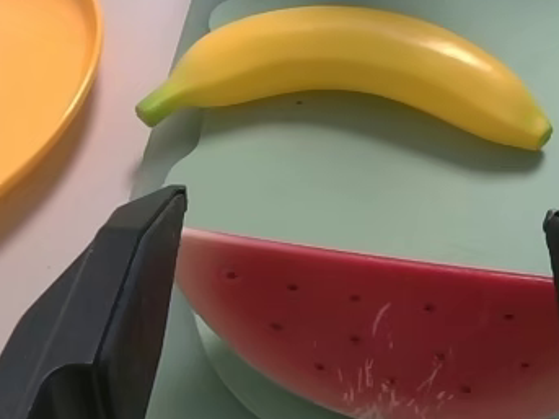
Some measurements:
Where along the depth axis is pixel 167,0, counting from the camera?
Roughly 33.4 cm from the viewpoint.
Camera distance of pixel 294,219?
Depth: 24.7 cm.
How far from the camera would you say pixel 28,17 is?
Around 32.9 cm.
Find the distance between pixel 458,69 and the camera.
I'd estimate 23.6 cm.
